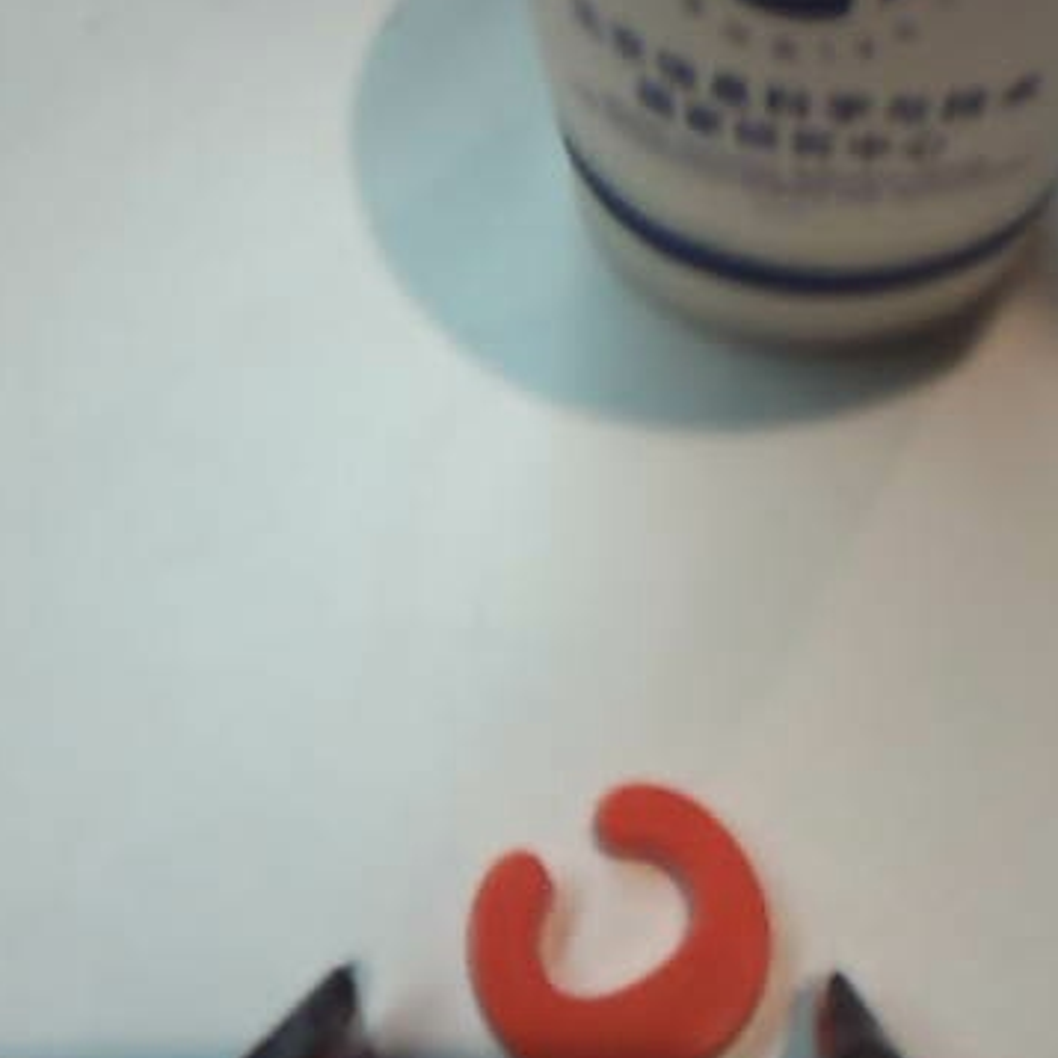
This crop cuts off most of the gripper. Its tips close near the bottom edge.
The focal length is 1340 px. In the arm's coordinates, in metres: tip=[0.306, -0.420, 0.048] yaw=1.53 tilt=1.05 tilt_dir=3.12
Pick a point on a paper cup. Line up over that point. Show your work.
Paper cup: at (843, 10)
Spot straight below the gripper: (597, 1045)
Error right in the picture ≈ 0.018 m
Error up in the picture ≈ 0.057 m
Picture right, in the arm's axes = (cos(yaw), sin(yaw)) = (cos(1.53), sin(1.53)) = (0.041, 0.999)
Picture up, in the arm's axes = (-sin(yaw), cos(yaw)) = (-0.999, 0.041)
Move = error right × picture right + error up × picture up = 0.018 × (0.041, 0.999) + 0.057 × (-0.999, 0.041) = (-0.056, 0.020) m
Target = tip + move = (0.306, -0.420) + (-0.056, 0.020) = (0.250, -0.400) m
Length of the move = √((-0.056)² + 0.020²) = 0.059 m
Lined up before moving (within 0.02 m)? 0.059 ≥ 0.02, so no
